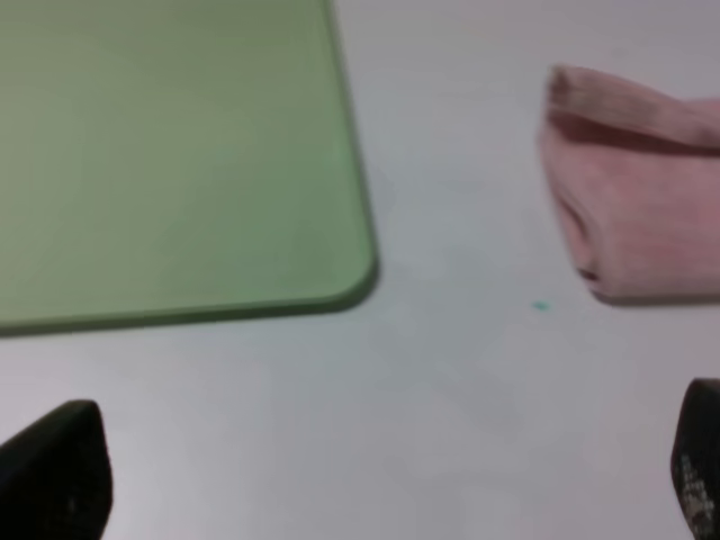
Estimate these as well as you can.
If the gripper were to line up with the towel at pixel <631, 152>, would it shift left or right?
right
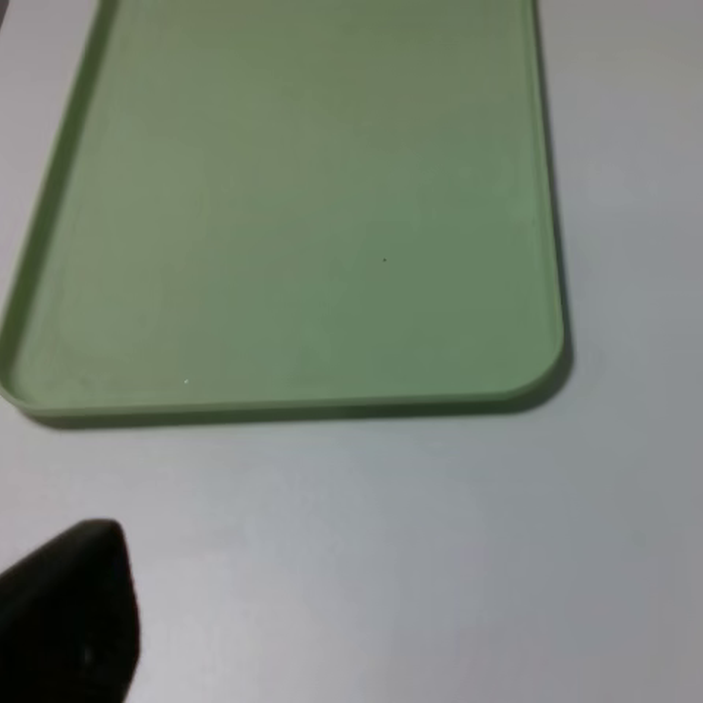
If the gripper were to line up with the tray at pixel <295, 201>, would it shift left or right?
left
